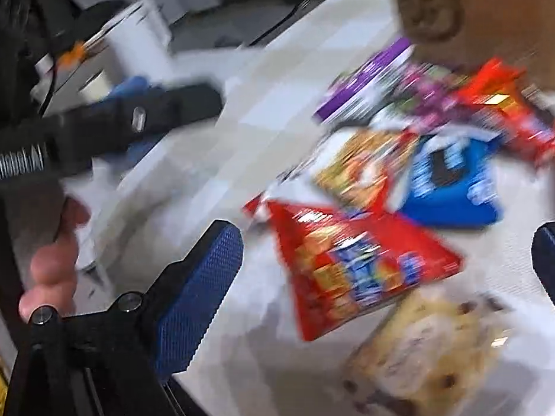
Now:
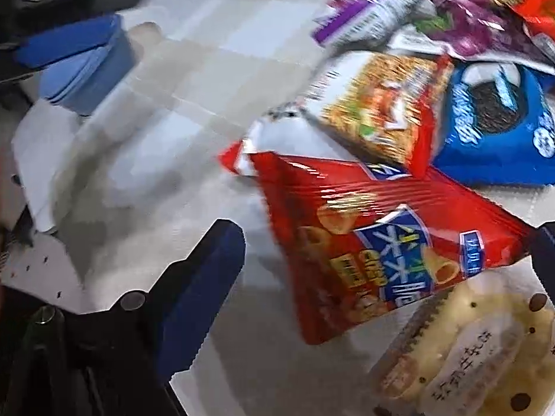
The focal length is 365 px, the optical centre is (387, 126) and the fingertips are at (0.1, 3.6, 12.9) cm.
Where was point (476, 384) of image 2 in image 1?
[417, 366]
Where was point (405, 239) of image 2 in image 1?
[364, 256]
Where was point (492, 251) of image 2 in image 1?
[429, 268]
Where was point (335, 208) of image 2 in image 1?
[317, 236]
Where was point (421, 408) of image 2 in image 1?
[377, 383]
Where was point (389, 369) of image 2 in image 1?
[357, 354]
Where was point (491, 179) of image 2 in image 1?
[443, 221]
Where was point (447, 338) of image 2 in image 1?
[399, 332]
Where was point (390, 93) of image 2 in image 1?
[364, 159]
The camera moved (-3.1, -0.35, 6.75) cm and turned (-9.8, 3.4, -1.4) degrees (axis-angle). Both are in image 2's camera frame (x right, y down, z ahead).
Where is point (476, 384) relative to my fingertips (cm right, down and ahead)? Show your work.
Match in image 1: (417, 366)
Lens distortion: too large to triangulate
Estimated depth ≈ 11.1 cm
Right of the camera ≈ 3.4 cm
Down from the camera ≈ 9.9 cm
From the fingertips = (right, down, depth) - fingertips = (3.4, 9.9, 11.1) - (0.1, 3.6, 12.9) = (3.3, 6.3, -1.8) cm
Would the fingertips close on that exact spot? no
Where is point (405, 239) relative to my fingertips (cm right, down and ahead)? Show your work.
Match in image 1: (364, 256)
Lens distortion: small
With the camera's turn undone = (364, 256) rotated by (9.8, -3.4, 1.4) degrees = (341, 189)
Disparity in x = 341 - 405 = -64 px
Pixels from centre = 341 - 387 = -46 px
Depth = (focal length × move right - pixels from centre × move ahead) / disparity = (365 × (-3.1) - (-46) × 6.75) / (-64) = (-1131.5 - (-310.5)) / (-64) = -821 / (-64) = 12.8 cm
Right of the camera ≈ 0.7 cm
Down from the camera ≈ 4.1 cm
From the fingertips = (right, down, depth) - fingertips = (0.7, 4.1, 12.8) - (0.1, 3.6, 12.9) = (0.6, 0.5, -0.1) cm
Would the fingertips close on that exact spot? yes
